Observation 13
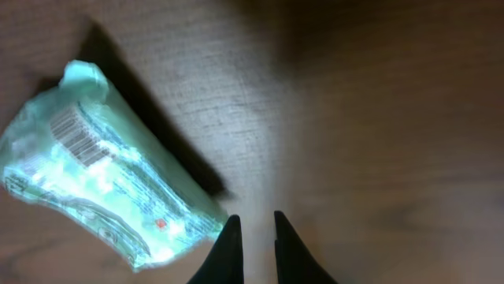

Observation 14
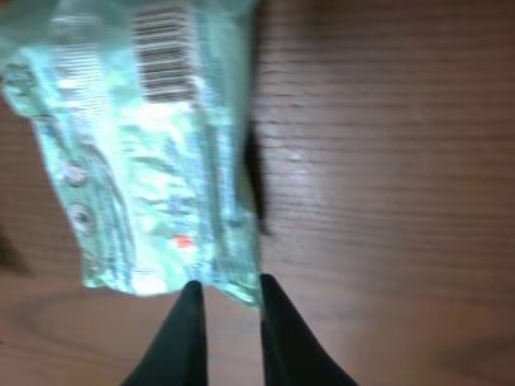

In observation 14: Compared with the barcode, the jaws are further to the right in the image.
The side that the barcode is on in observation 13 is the left.
